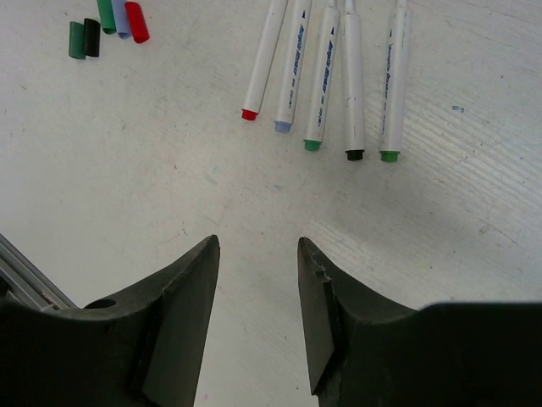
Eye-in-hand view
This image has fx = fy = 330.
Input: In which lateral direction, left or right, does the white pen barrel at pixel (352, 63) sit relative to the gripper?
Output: right
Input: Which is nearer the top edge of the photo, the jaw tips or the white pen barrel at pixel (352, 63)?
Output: the white pen barrel at pixel (352, 63)
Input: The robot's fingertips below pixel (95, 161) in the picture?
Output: yes
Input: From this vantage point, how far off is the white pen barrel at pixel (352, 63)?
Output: 0.213 meters
